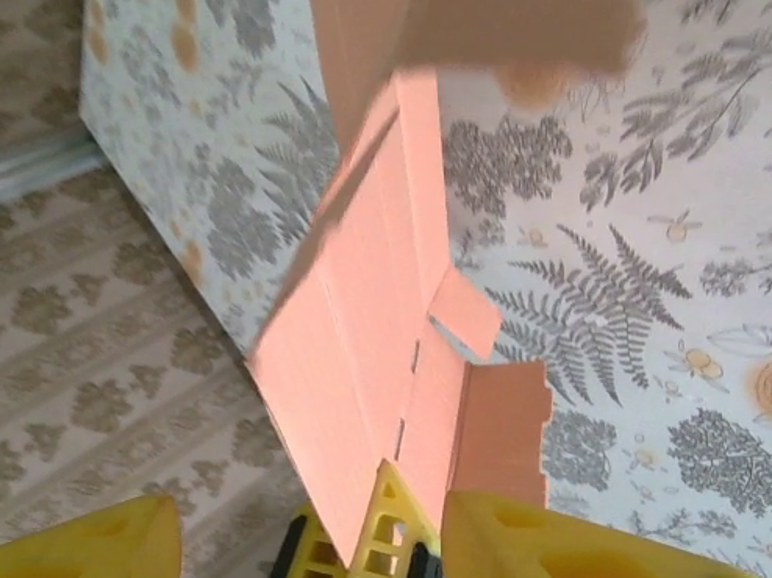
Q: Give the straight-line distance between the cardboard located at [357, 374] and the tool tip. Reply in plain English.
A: 106 millimetres.
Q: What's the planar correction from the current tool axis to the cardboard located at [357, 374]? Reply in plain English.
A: Move 17 millimetres right and 36 millimetres down.
